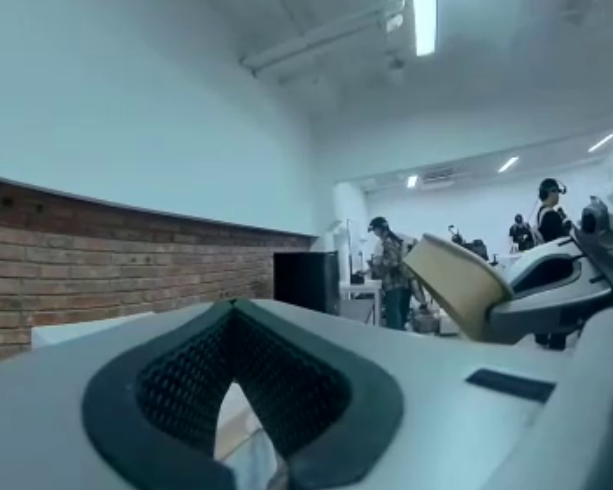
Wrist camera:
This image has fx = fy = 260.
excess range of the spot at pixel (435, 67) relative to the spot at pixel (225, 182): 1.4 m
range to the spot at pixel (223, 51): 1.6 m
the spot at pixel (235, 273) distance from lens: 1.9 m
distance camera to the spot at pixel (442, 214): 6.4 m
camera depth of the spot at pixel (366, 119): 3.4 m
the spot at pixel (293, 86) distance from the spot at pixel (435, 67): 1.9 m
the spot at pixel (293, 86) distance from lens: 2.9 m
